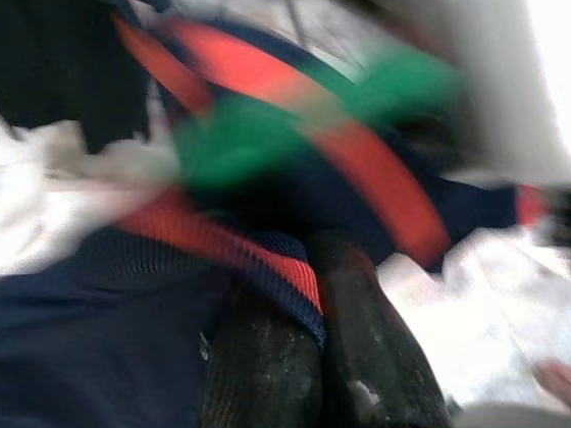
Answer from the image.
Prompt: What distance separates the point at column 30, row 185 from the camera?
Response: approximately 90.0 cm

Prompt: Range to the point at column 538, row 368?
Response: approximately 85.9 cm

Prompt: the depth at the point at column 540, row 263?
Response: approximately 97.7 cm

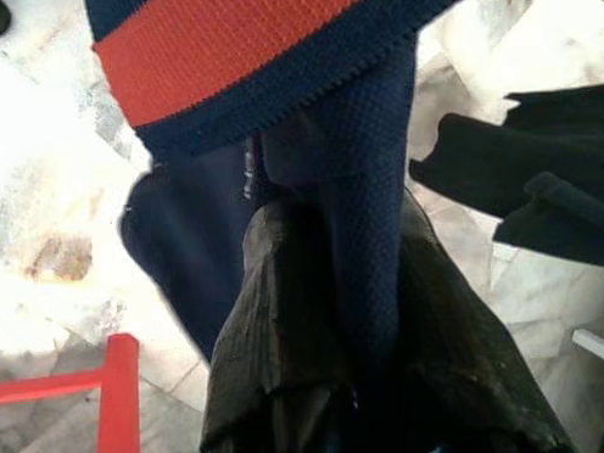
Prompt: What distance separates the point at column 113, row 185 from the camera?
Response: approximately 83.7 cm

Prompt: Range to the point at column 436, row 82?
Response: approximately 101.9 cm

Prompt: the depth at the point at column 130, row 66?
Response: approximately 6.7 cm

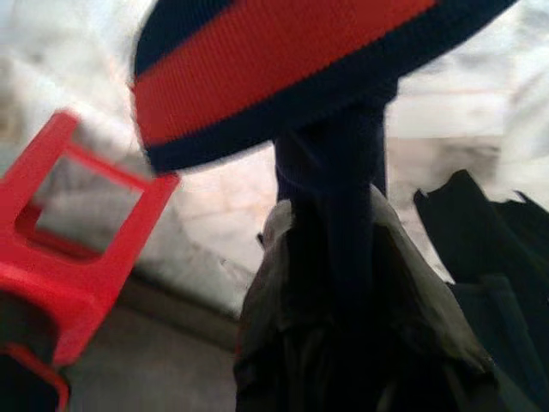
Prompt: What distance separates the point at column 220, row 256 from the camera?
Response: approximately 112.0 cm

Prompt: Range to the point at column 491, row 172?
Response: approximately 94.1 cm

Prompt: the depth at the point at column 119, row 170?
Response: approximately 84.1 cm

